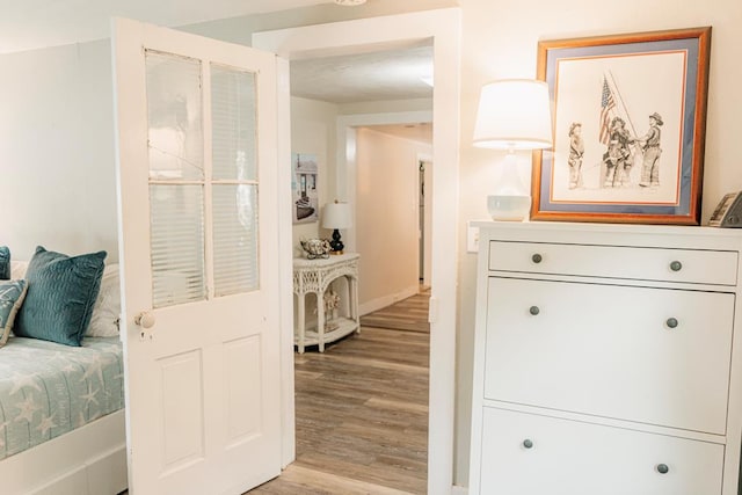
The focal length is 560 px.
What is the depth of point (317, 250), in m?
5.254
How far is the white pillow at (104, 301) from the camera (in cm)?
292.6
